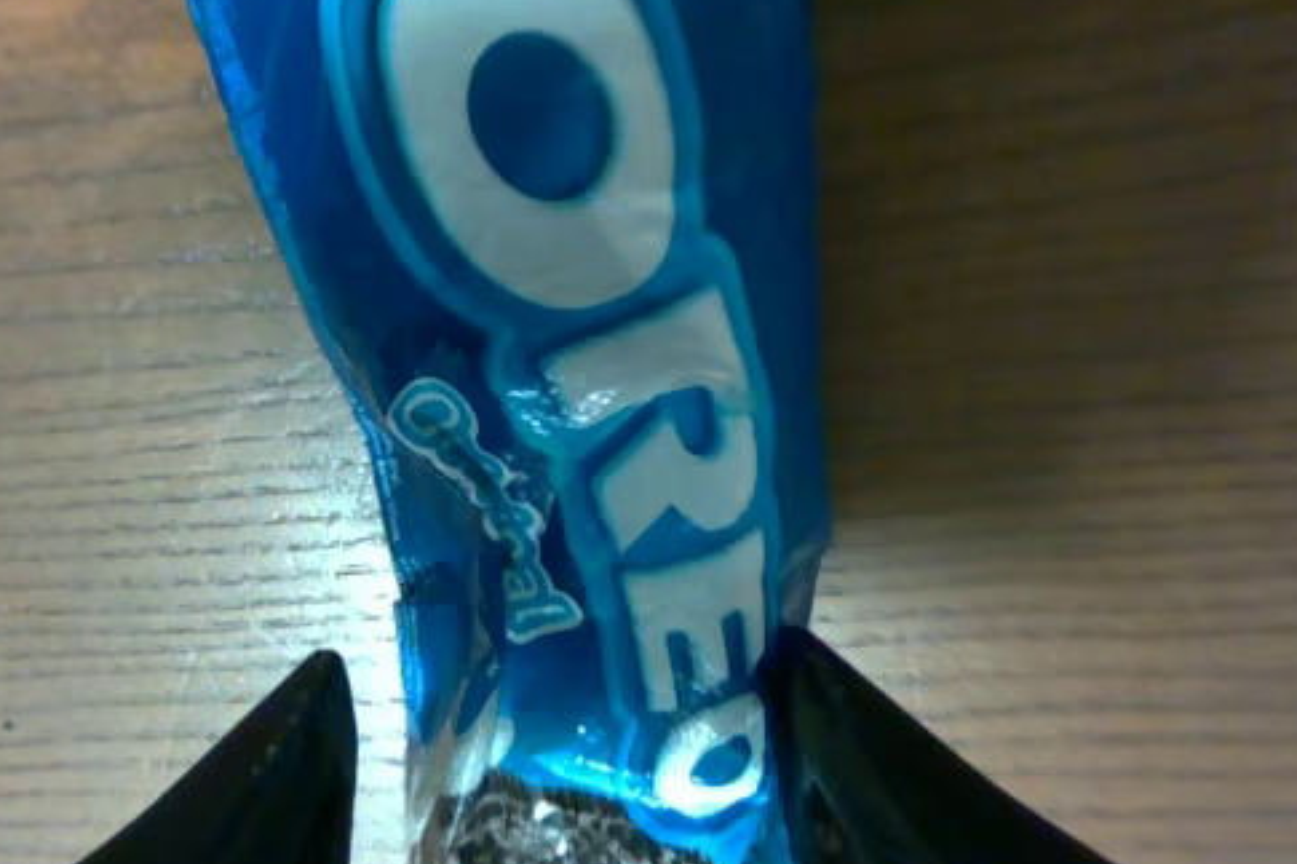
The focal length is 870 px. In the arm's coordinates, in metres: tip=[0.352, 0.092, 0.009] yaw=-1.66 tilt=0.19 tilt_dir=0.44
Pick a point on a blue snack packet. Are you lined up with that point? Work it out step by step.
Blue snack packet: pixel (517, 84)
Spot straight below the gripper: (533, 716)
Offset right in the image: about 0.000 m
Offset up in the image: about 0.064 m
Image right, in the arm's axes = (cos(yaw), sin(yaw)) = (cos(-1.66), sin(-1.66)) = (-0.089, -0.996)
Image up, in the arm's axes = (-sin(yaw), cos(yaw)) = (0.996, -0.089)
Move = offset right * image right + offset up * image up = 0.000 * (-0.089, -0.996) + 0.064 * (0.996, -0.089) = (0.064, -0.006) m
New position = tip + move = (0.352, 0.092) + (0.064, -0.006) = (0.416, 0.086) m
Length of the move = sqrt(0.064^2 + (-0.006)^2) = 0.064 m
Lined up (within 0.02 m)? 0.064 >= 0.02, so no
